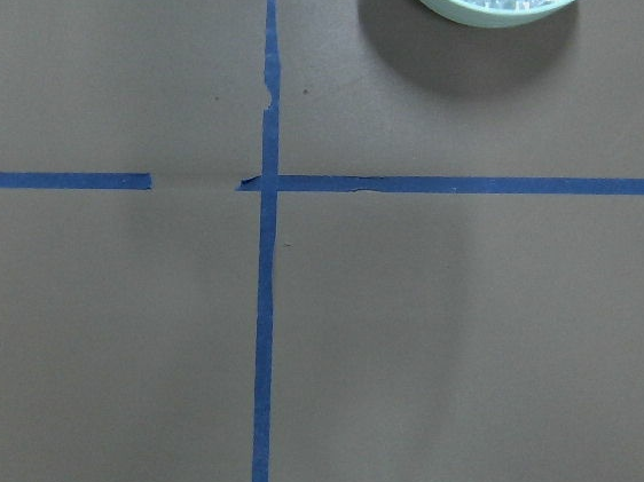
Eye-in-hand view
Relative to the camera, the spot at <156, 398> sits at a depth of 0.31 metres.
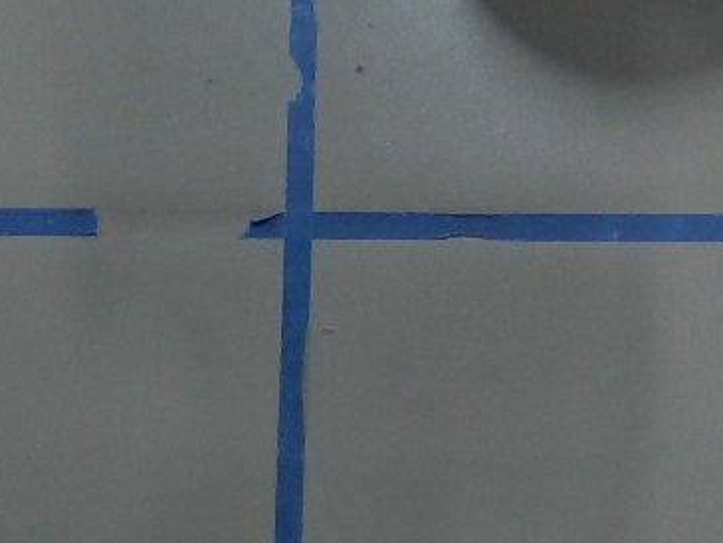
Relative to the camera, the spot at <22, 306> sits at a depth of 0.33 metres.
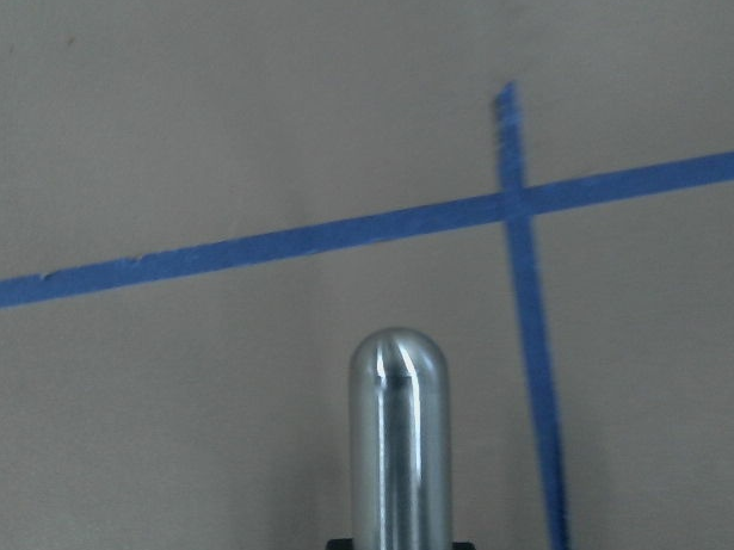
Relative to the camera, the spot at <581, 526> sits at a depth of 0.20 metres.
